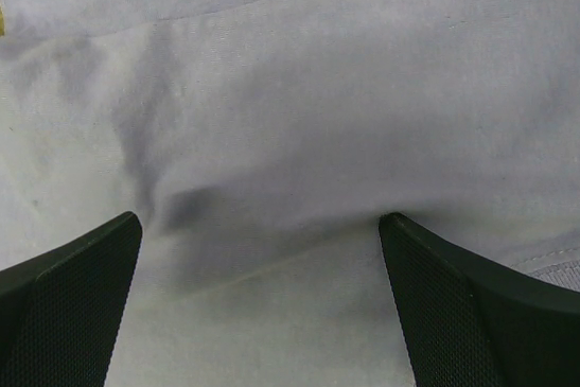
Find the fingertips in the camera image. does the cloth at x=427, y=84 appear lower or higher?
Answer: higher
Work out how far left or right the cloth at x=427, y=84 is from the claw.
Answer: right by 5.8 centimeters
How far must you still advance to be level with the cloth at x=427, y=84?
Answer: 3.1 centimeters
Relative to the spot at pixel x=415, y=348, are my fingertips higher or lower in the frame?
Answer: higher
